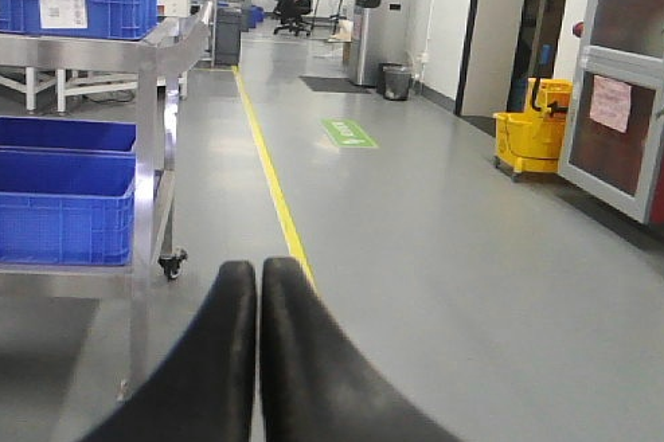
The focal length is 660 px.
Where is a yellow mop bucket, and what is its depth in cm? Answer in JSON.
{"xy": [527, 135], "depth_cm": 356.6}
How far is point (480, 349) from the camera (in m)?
1.953
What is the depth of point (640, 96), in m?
2.827
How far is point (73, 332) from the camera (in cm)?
186.6
